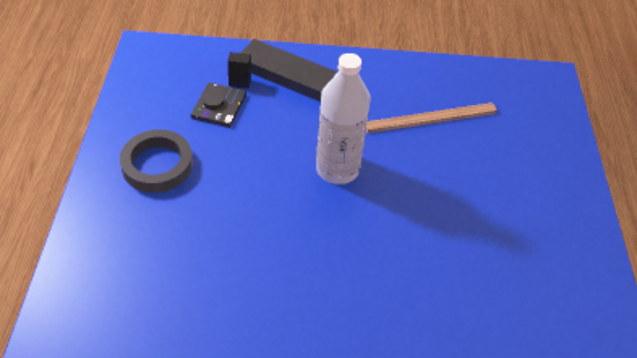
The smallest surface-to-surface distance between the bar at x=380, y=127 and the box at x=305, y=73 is 7.9cm.
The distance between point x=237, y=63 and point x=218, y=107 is 8.1cm.
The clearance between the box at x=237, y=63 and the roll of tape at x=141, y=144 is 15.1cm.
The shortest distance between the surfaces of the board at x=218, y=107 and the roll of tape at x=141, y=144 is 5.5cm.
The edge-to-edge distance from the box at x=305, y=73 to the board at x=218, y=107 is 5.0cm.
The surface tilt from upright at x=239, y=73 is 0°.
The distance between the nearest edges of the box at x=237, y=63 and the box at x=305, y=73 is 1.3cm.
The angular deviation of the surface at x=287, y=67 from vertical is 89°.
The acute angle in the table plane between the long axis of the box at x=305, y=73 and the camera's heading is 66°.
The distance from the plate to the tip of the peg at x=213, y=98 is 1.1cm.
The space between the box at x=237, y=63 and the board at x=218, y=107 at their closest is 1.1cm.
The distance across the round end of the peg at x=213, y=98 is 3.4cm.
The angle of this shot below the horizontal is 51°.
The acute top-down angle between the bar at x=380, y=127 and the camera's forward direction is 72°.
